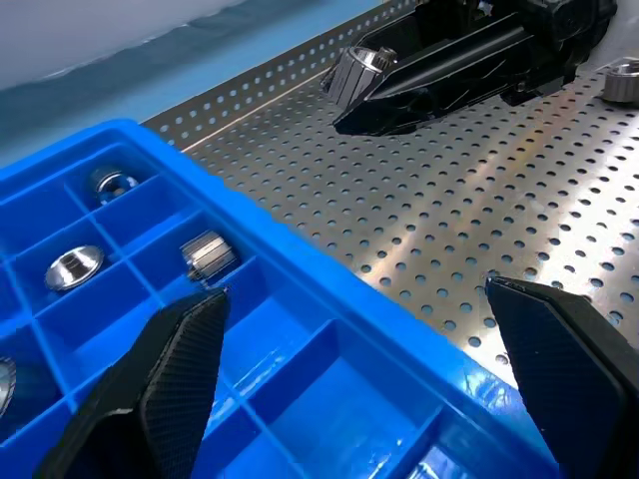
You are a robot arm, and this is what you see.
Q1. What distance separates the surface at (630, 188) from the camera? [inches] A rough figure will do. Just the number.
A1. 12

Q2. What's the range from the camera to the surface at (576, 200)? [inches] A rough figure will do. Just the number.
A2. 12

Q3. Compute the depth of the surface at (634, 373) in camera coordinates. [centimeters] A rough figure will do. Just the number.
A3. 6

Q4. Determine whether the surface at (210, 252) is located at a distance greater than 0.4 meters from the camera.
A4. No.

